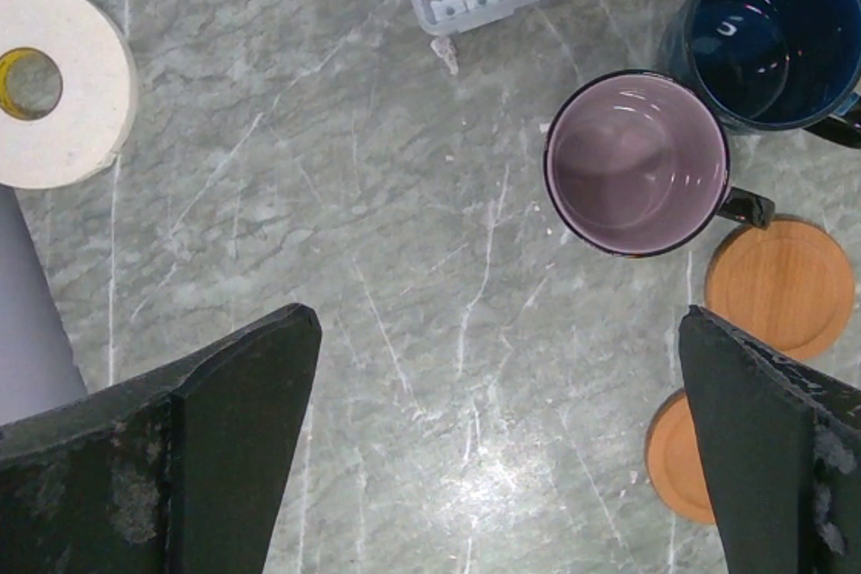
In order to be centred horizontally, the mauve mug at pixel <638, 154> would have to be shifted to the left.
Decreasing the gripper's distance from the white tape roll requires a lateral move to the left.
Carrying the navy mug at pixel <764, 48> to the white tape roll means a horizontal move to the left in the frame.
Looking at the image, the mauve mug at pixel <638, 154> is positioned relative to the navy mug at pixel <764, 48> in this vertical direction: down.
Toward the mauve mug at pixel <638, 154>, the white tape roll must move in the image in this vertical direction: down.
